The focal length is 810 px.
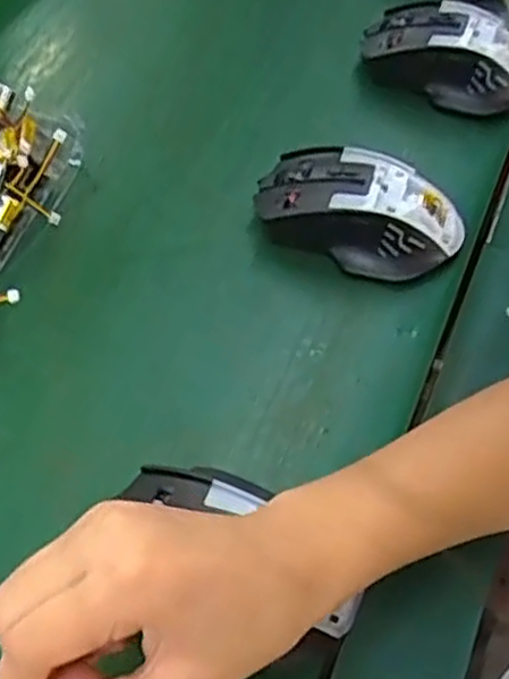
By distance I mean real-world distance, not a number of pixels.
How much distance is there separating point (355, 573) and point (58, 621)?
0.11 metres

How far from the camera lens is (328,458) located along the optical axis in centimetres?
39.4

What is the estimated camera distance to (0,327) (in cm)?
43.2

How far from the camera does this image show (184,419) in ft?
1.36

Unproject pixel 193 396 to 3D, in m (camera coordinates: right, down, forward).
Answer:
(-0.032, 0.030, 0.420)

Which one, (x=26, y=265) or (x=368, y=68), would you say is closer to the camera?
(x=26, y=265)

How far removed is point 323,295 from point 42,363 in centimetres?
15.8

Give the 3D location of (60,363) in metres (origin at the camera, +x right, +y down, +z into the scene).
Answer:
(-0.103, 0.013, 0.430)

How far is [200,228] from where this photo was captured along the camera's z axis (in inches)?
19.10

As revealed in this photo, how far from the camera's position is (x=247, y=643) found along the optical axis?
241 mm

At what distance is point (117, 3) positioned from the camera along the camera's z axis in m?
1.22

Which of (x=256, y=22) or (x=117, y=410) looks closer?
(x=117, y=410)

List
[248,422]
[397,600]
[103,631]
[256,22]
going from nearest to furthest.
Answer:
[103,631]
[397,600]
[248,422]
[256,22]

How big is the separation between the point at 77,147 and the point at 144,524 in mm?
321

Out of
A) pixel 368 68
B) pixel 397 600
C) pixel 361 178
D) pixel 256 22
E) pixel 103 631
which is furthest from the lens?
pixel 256 22

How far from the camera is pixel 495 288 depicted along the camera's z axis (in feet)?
1.51

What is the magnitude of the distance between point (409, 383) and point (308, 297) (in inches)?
2.93

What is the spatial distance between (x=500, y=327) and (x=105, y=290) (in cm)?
21.7

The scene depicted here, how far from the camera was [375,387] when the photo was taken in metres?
0.42

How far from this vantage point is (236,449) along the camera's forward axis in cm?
40.7

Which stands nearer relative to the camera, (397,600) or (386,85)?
(397,600)

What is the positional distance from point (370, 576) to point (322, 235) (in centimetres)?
22.4

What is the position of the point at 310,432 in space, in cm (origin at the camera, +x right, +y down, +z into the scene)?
(2.8, 4.7, 40.0)
